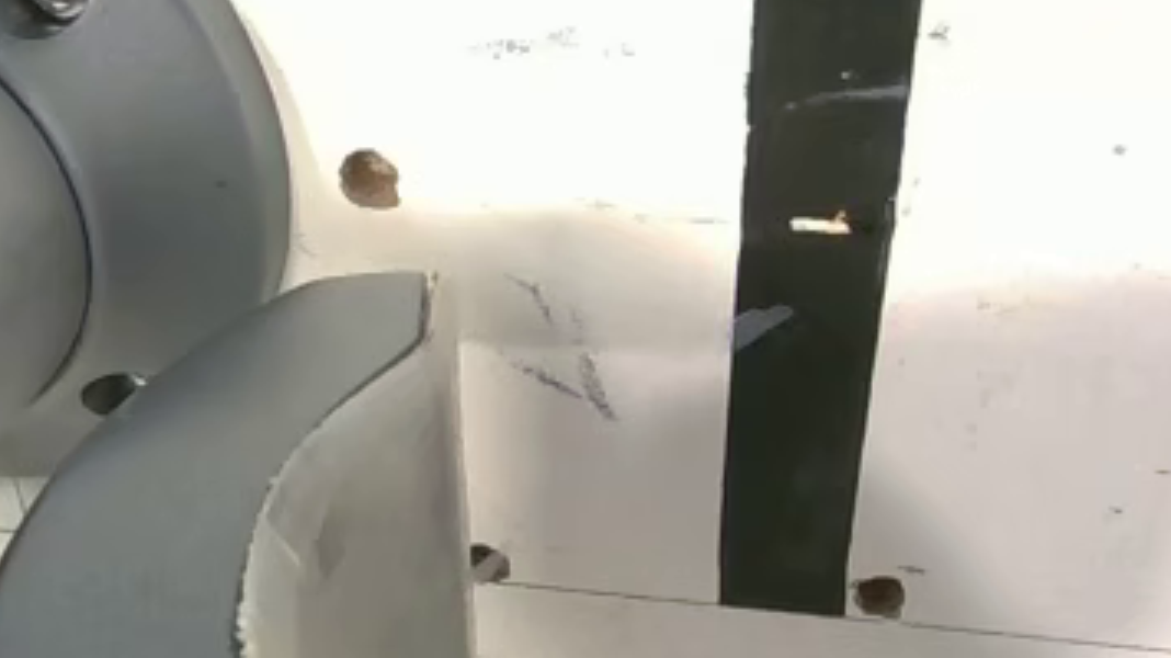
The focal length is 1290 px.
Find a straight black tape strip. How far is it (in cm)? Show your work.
Pixel: (837, 113)
Edges: (747, 105), (905, 118)
Span in pixels = sqrt((905 - 747)**2 + (118 - 105)**2) = 159 px
True span ~ 2.0 cm
Distance from the camera = focal length * true span / span in pixels = 1290 * 2.0 / 159 = 16.2 cm
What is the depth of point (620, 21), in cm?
16.7
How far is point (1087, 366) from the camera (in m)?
0.18
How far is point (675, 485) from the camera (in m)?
0.20
